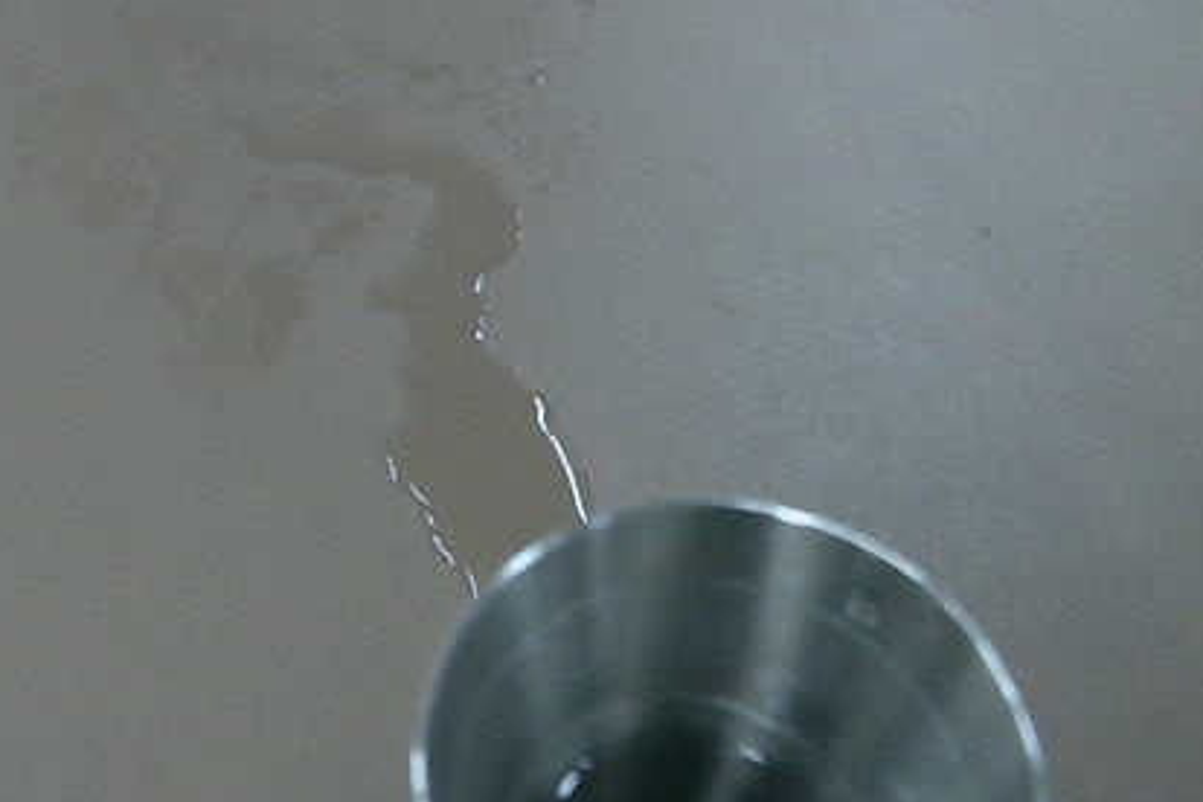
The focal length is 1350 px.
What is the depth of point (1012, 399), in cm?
28.4
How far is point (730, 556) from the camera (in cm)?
11.6
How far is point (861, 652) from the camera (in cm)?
11.5
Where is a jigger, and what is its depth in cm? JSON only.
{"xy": [730, 791], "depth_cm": 13.1}
